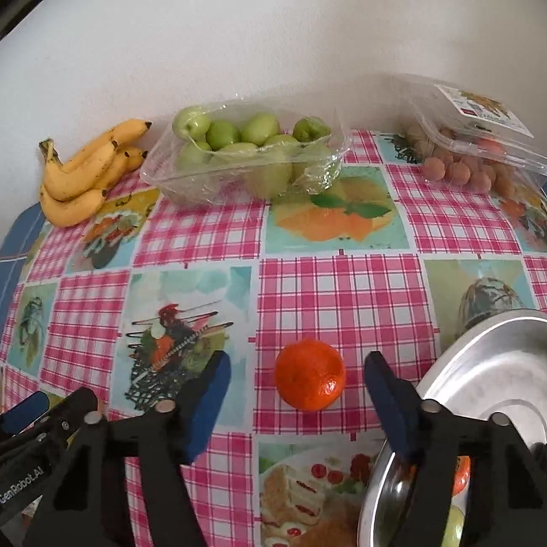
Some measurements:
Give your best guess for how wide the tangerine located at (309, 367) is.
3.7cm.
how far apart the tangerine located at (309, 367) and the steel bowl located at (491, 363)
13.3cm.
